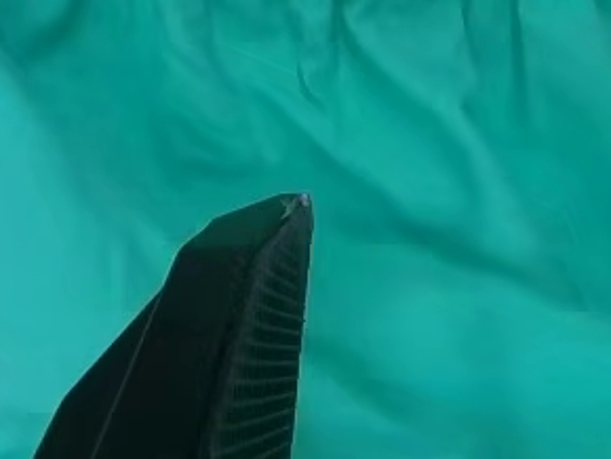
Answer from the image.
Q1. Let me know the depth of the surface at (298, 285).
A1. About 9.8 cm

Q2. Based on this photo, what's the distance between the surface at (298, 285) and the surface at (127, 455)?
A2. About 3.5 cm

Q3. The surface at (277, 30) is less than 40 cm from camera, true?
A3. Yes

